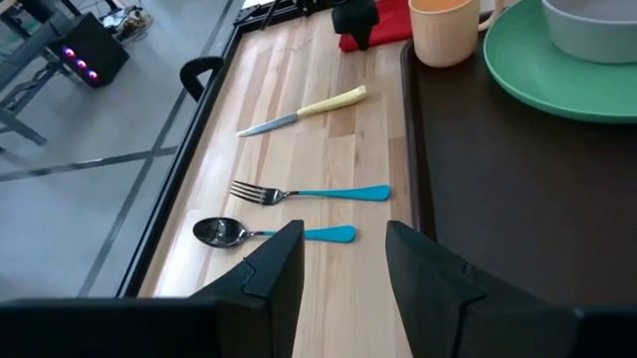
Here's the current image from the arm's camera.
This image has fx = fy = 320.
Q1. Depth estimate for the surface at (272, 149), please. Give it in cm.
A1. Depth: 47.3 cm.

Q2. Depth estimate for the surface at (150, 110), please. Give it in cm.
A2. Depth: 247.1 cm.

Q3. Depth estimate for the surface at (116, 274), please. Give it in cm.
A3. Depth: 157.7 cm.

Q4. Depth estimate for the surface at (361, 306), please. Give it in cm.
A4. Depth: 30.2 cm.

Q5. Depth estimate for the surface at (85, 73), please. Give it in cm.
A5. Depth: 300.4 cm.

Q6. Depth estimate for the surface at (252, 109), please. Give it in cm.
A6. Depth: 54.9 cm.

